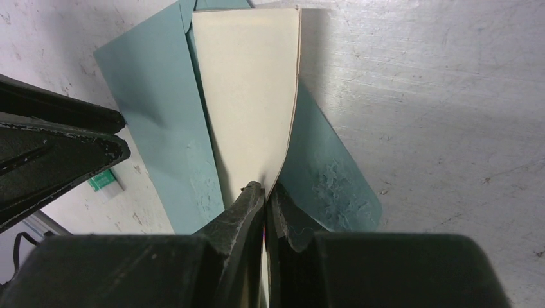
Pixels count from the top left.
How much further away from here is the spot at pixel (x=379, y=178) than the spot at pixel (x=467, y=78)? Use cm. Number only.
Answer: 3.1
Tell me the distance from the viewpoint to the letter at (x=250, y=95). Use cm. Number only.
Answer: 13.0
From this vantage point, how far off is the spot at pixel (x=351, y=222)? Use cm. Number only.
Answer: 13.0
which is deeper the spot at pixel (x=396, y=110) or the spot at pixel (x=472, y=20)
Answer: spot at pixel (x=396, y=110)
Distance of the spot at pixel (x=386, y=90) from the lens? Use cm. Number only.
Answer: 10.0
